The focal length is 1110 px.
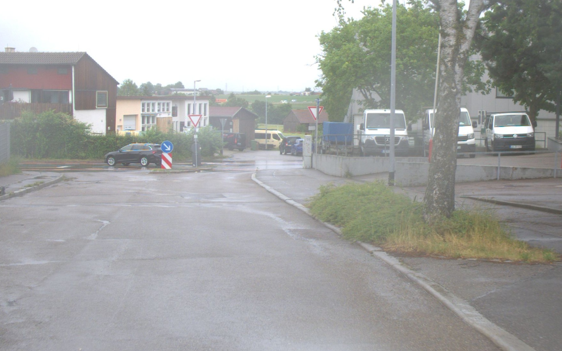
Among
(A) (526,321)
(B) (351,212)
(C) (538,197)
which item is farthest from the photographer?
(C) (538,197)

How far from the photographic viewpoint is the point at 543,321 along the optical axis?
9323 mm

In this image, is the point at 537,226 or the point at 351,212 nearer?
the point at 537,226

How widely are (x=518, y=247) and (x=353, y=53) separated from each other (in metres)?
40.9

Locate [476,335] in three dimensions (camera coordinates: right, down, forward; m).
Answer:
(1.58, 1.29, 8.96)

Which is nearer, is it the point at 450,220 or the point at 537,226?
the point at 450,220

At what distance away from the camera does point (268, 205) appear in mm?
25261

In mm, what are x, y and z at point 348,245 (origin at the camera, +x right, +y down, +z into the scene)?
(985, 1019, 16196)

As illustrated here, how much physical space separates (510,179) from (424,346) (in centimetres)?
2380

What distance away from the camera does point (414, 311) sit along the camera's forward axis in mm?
10262

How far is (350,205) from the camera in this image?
20.0 metres

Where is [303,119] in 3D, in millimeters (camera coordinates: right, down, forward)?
(1173, -2876, 56897)

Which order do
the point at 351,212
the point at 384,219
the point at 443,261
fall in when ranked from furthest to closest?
the point at 351,212 > the point at 384,219 > the point at 443,261

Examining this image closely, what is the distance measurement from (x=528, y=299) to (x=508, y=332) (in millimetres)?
1490

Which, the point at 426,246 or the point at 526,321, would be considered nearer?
the point at 526,321

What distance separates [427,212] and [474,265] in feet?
9.65

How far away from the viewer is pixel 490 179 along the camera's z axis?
32.0 meters

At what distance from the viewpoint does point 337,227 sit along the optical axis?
1950cm

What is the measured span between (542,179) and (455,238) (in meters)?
17.0

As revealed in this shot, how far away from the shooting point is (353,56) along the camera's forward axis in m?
54.3

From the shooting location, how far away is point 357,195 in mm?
20756

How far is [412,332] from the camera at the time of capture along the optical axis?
30.1 ft

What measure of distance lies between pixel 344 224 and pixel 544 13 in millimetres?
5268
